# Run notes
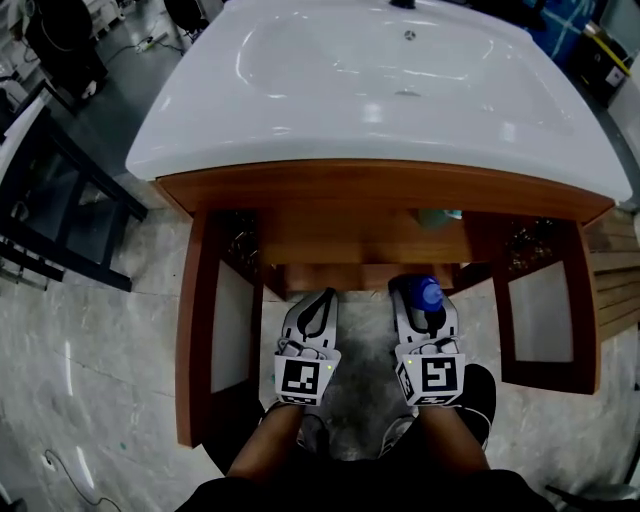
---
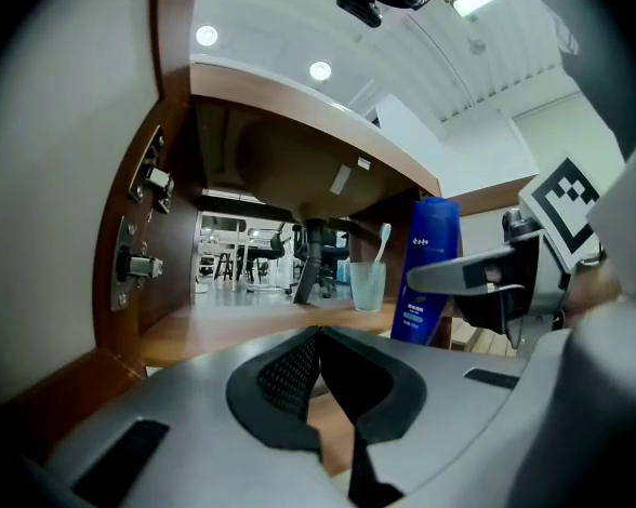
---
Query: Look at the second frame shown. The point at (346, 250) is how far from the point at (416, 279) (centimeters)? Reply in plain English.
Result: It's about 127.3 cm.
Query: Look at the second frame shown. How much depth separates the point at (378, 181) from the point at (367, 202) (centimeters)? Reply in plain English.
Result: The point at (367, 202) sits 6.1 cm further back.
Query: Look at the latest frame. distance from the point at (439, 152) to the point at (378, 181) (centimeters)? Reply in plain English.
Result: Straight line: 294.4 cm.
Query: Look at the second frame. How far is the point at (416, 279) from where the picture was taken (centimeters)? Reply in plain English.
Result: Depth: 14.7 cm.
